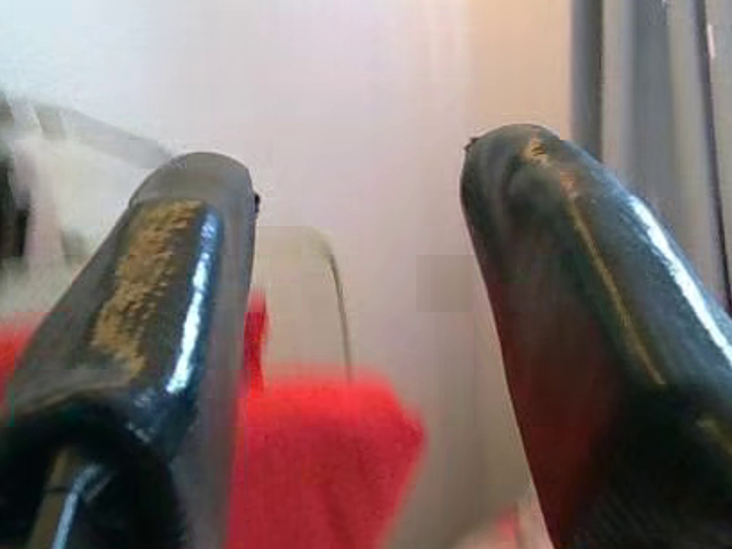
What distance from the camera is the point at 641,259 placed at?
64 mm

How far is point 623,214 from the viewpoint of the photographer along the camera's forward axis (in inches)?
2.75

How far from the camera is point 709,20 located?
40.76 inches

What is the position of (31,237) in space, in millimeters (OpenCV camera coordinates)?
(-331, -36, 697)

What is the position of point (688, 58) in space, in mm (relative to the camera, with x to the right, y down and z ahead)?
(473, -318, 1054)

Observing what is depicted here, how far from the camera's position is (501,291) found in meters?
0.08

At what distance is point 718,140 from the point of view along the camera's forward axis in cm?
105.9

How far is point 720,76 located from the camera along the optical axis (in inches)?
40.92

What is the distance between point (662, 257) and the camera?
0.216ft

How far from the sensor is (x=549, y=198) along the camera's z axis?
7.3cm

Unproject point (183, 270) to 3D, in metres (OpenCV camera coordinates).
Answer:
(-0.016, 0.000, 0.064)

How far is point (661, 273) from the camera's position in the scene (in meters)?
0.06
